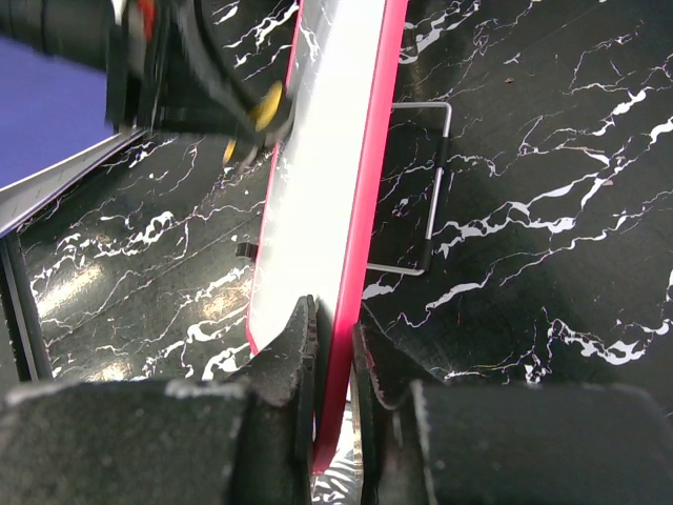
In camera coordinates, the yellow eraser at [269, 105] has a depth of 0.283 meters.
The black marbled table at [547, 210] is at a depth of 0.339 meters.
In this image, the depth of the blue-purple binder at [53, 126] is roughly 0.463 meters.
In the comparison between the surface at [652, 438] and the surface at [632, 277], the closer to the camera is the surface at [652, 438].
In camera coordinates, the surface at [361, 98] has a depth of 0.128 meters.
